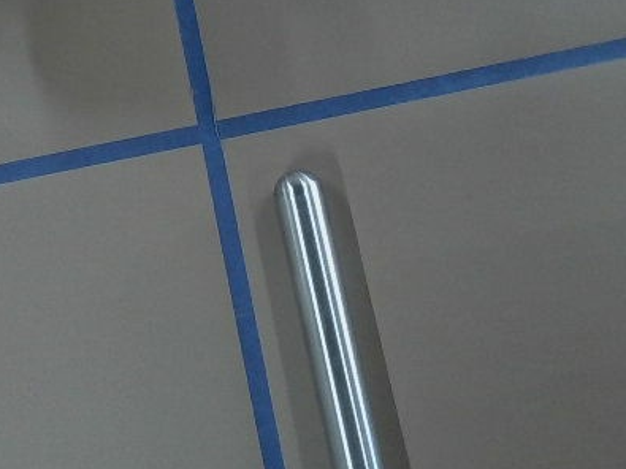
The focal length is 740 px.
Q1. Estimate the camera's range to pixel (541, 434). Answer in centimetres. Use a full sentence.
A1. From where the picture was taken, pixel (541, 434) is about 37 cm away.

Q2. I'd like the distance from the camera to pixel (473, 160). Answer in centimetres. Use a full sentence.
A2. From the viewpoint of this photo, pixel (473, 160) is 37 cm away.

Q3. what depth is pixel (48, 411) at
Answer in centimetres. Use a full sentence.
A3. From the lens, pixel (48, 411) is about 36 cm away.

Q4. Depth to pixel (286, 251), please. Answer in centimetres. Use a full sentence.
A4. In camera coordinates, pixel (286, 251) has a depth of 37 cm.

